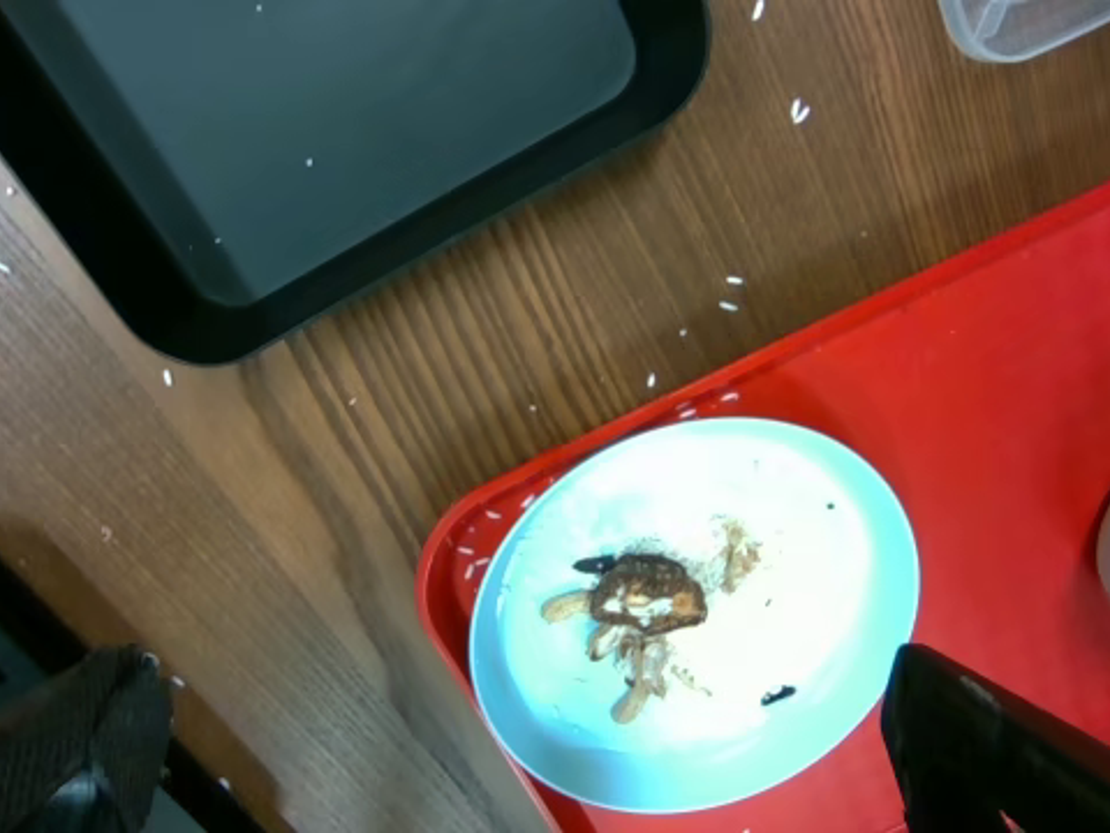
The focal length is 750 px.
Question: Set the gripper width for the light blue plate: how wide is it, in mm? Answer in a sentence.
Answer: The light blue plate has a width of 183 millimetres.

